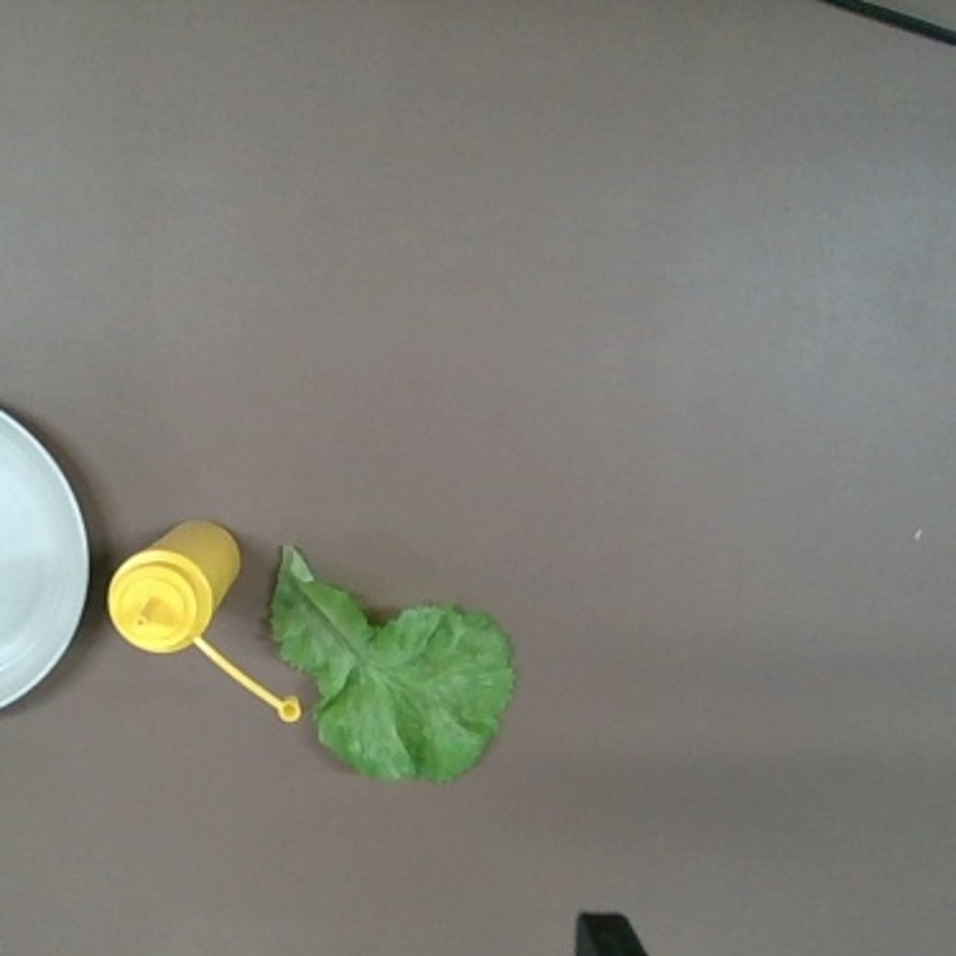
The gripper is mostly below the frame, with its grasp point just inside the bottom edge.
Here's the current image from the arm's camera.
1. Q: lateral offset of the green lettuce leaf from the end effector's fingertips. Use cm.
Right by 4.6 cm.
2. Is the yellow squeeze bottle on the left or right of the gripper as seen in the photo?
Left.
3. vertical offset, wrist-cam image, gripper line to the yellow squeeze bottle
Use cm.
Up by 2.4 cm.
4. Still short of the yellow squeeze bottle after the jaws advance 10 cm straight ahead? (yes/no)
Yes.
